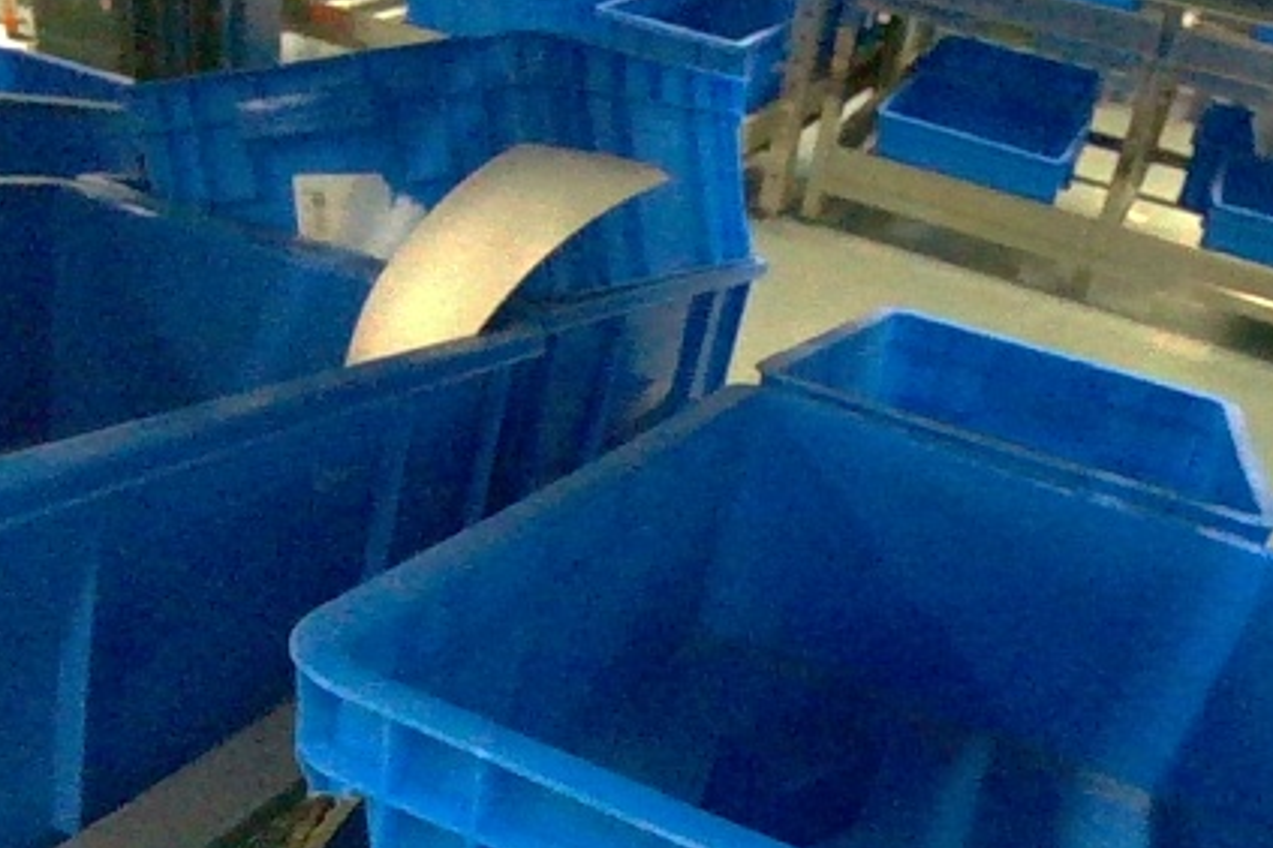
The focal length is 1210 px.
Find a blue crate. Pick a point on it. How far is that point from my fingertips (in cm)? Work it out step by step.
Where the fingertips would meet: pixel (876, 805), depth ≈ 10.0 cm
Blue crate: pixel (1145, 443), depth ≈ 103.2 cm
Forward = object depth - fingertip depth = 103.2 - 10.0 = 93.2 cm
Right of the fingertips ≈ 31.0 cm
Down from the fingertips ≈ -9.9 cm
Distance = sqrt(forward^2 + right^2 + down^2) = sqrt(93.2^2 + 31.0^2 + (-9.9)^2) = 98.7 cm
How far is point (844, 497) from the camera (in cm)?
69.6
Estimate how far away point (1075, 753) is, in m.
0.69
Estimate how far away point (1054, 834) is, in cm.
62.4
